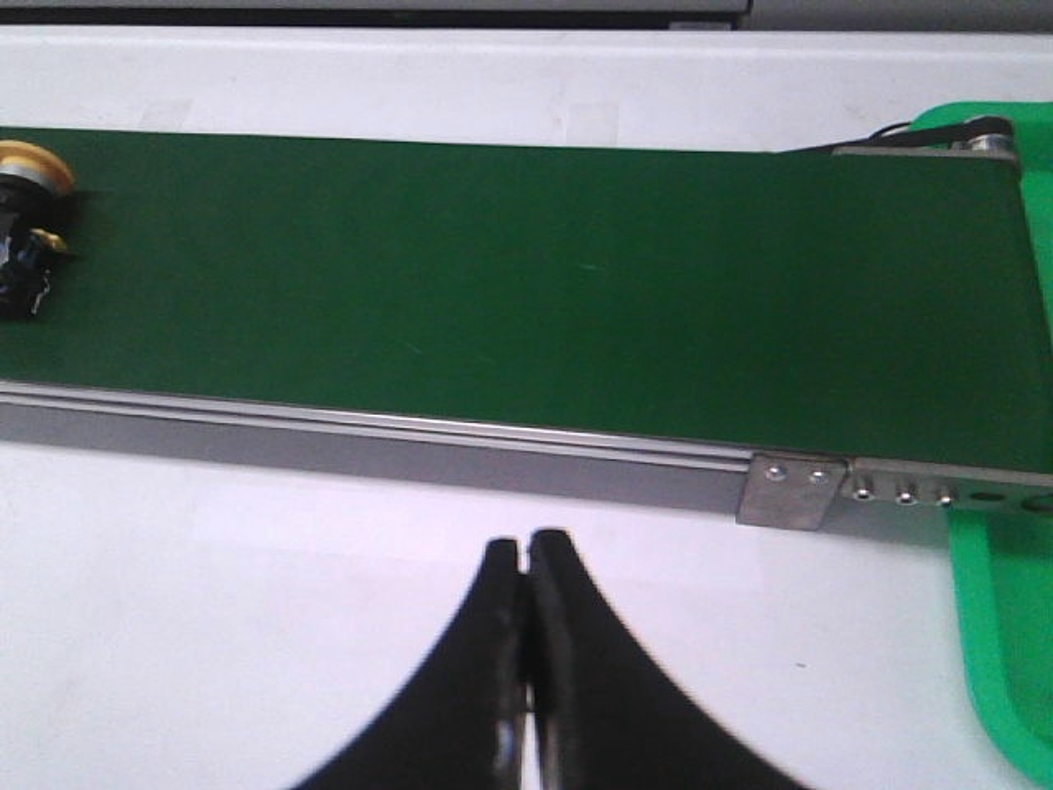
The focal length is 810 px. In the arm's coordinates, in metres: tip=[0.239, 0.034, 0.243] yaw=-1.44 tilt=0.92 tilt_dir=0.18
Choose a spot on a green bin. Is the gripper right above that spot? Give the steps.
Green bin: pixel (1004, 626)
Spot straight below the gripper: (583, 780)
Error right in the picture ≈ 0.171 m
Error up in the picture ≈ 0.051 m
Picture right, in the arm's axes = (cos(yaw), sin(yaw)) = (cos(-1.44), sin(-1.44)) = (0.130, -0.991)
Picture up, in the arm's axes = (-sin(yaw), cos(yaw)) = (0.991, 0.130)
Move = error right × picture right + error up × picture up = 0.171 × (0.130, -0.991) + 0.051 × (0.991, 0.130) = (0.073, -0.163) m
Target = tip + move = (0.239, 0.034) + (0.073, -0.163) = (0.312, -0.129) m
Length of the move = √(0.073² + (-0.163)²) = 0.179 m
Lined up (within 0.02 m)? 0.179 ≥ 0.02, so no
